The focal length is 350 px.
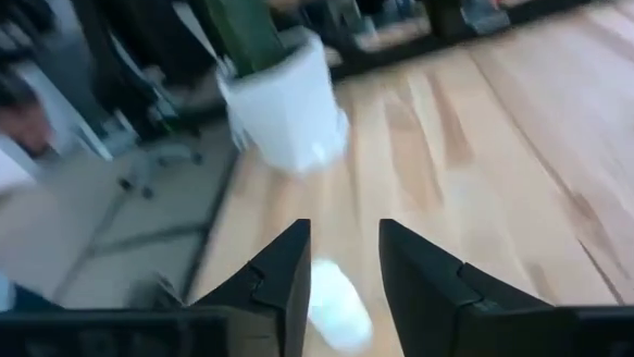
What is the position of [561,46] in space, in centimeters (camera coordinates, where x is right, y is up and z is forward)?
(33.4, 18.0, 47.5)

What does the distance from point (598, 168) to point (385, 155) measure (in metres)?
0.212

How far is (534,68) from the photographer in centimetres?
46.0

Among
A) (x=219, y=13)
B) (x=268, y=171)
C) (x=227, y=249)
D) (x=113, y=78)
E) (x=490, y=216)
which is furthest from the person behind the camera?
(x=113, y=78)

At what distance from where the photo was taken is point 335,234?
372 millimetres

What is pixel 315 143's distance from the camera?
1.464 ft

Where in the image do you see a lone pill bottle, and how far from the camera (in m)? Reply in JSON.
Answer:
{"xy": [337, 303], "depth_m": 0.238}

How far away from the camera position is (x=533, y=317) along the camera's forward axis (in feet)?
0.136

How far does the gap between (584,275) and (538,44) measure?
38.1 centimetres

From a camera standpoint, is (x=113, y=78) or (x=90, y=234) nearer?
(x=113, y=78)

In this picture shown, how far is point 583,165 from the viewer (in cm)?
32.2

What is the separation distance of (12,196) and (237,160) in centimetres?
396.3

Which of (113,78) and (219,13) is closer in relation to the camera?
(219,13)

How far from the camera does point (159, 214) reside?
2170 millimetres

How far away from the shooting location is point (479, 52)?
542 mm

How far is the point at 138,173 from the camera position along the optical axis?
8.500 feet

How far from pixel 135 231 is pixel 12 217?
1713 millimetres

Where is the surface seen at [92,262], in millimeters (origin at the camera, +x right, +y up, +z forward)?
(-1299, -489, 2047)
